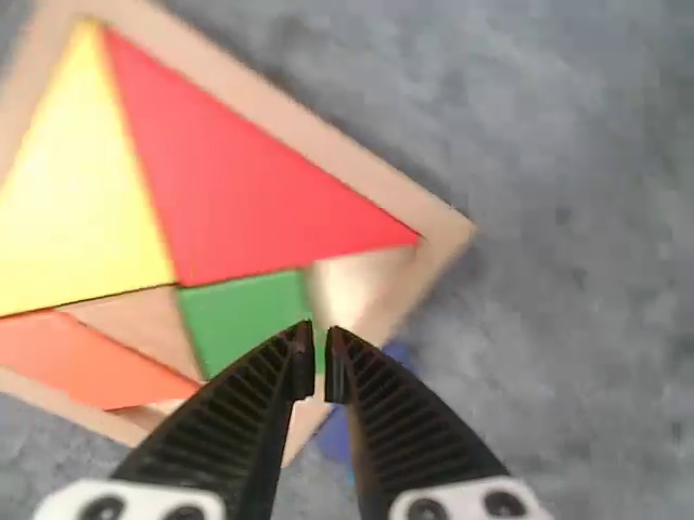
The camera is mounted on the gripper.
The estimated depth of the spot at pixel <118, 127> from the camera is 12.5 cm.
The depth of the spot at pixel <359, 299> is 15.0 cm.
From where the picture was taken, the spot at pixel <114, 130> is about 12.5 cm away.
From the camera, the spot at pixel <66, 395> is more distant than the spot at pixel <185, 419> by 6.4 cm.
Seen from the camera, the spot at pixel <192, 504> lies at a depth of 7.4 cm.
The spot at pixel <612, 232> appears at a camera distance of 15.2 cm.
